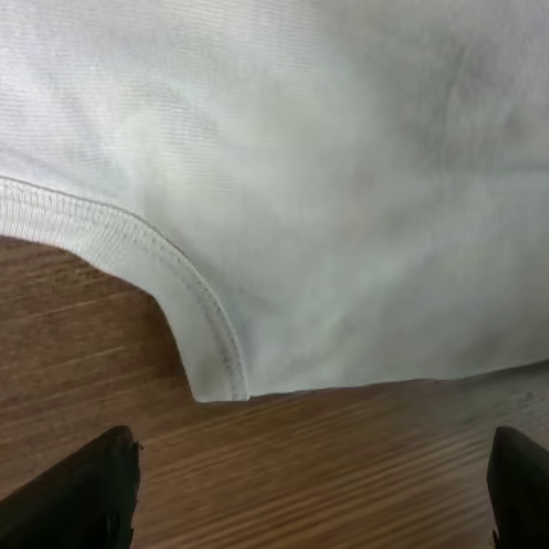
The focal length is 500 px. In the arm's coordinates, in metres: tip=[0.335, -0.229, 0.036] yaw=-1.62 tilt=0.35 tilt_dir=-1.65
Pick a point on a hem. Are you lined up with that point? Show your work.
Hem: at (195, 305)
Spot straight below the gripper: (257, 325)
Error right in the image ≈ -0.015 m
Error up in the image ≈ 0.009 m
Image right, in the arm's axes = (cos(yaw), sin(yaw)) = (cos(-1.62), sin(-1.62)) = (-0.049, -0.999)
Image up, in the arm's axes = (-sin(yaw), cos(yaw)) = (0.999, -0.049)
Move = error right × image right + error up × image up = -0.015 × (-0.049, -0.999) + 0.009 × (0.999, -0.049) = (0.010, 0.015) m
Goal = tip + move = (0.335, -0.229) + (0.010, 0.015) = (0.345, -0.214) m
Distance to move = √(0.010² + 0.015²) = 0.018 m
Lined up (within 0.02 m)? 0.018 < 0.02, so yes
